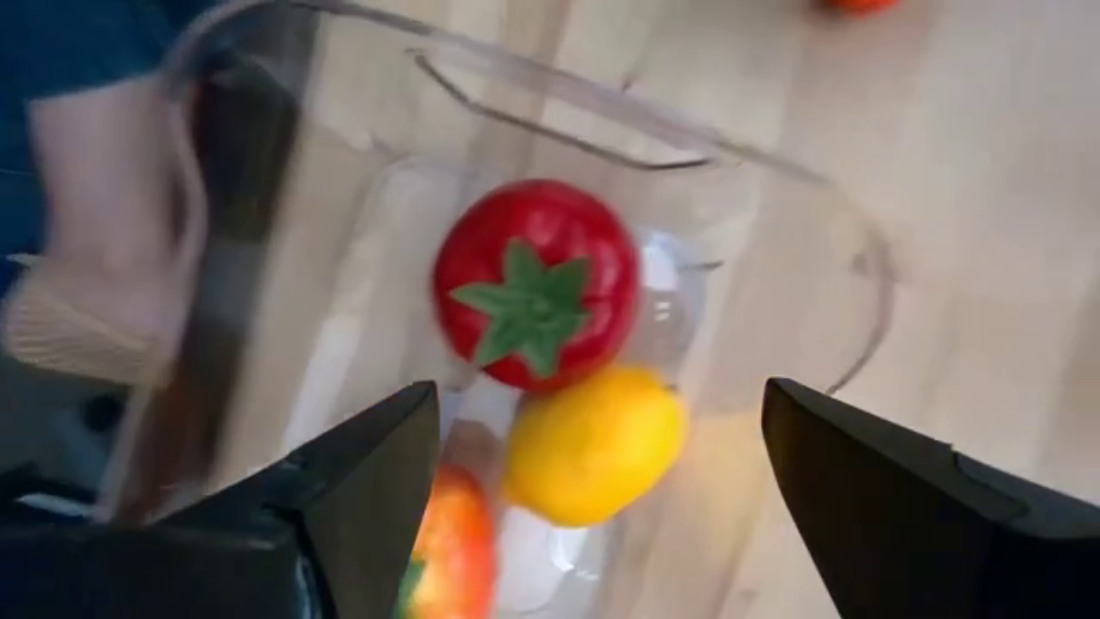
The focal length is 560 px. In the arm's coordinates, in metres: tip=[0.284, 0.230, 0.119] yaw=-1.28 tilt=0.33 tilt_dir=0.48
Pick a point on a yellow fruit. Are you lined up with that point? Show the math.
Yellow fruit: at (592, 442)
Where the gripper would land: (598, 363)
Offset right in the picture ≈ -0.002 m
Offset up in the picture ≈ -0.027 m
Picture right, in the arm's axes = (cos(yaw), sin(yaw)) = (cos(-1.28), sin(-1.28)) = (0.287, -0.958)
Picture up, in the arm's axes = (-sin(yaw), cos(yaw)) = (0.958, 0.287)
Move = offset right × picture right + offset up × picture up = -0.002 × (0.287, -0.958) + (-0.027) × (0.958, 0.287) = (-0.026, -0.006) m
New position = tip + move = (0.284, 0.230) + (-0.026, -0.006) = (0.258, 0.224) m
Distance to move = √((-0.026)² + (-0.006)²) = 0.027 m
Lined up (within 0.02 m)? 0.027 ≥ 0.02, so no
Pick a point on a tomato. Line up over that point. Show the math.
Tomato: at (535, 282)
Where the gripper would land: (598, 363)
Offset right in the picture ≈ -0.019 m
Offset up in the picture ≈ 0.024 m
Picture right, in the arm's axes = (cos(yaw), sin(yaw)) = (cos(-1.28), sin(-1.28)) = (0.287, -0.958)
Picture up, in the arm's axes = (-sin(yaw), cos(yaw)) = (0.958, 0.287)
Move = offset right × picture right + offset up × picture up = -0.019 × (0.287, -0.958) + 0.024 × (0.958, 0.287) = (0.018, 0.025) m
New position = tip + move = (0.284, 0.230) + (0.018, 0.025) = (0.302, 0.255) m
Distance to move = √(0.018² + 0.025²) = 0.031 m
Lined up before moving (within 0.02 m)? 0.031 ≥ 0.02, so no
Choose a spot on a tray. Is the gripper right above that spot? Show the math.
Tray: at (808, 205)
Where the gripper would land: (598, 363)
Offset right in the picture ≈ 0.087 m
Offset up in the picture ≈ 0.057 m
Picture right, in the arm's axes = (cos(yaw), sin(yaw)) = (cos(-1.28), sin(-1.28)) = (0.287, -0.958)
Picture up, in the arm's axes = (-sin(yaw), cos(yaw)) = (0.958, 0.287)
Move = offset right × picture right + offset up × picture up = 0.087 × (0.287, -0.958) + 0.057 × (0.958, 0.287) = (0.080, -0.067) m
New position = tip + move = (0.284, 0.230) + (0.080, -0.067) = (0.364, 0.163) m
Distance to move = √(0.080² + (-0.067)²) = 0.104 m
Lined up (within 0.02 m)? 0.104 ≥ 0.02, so no
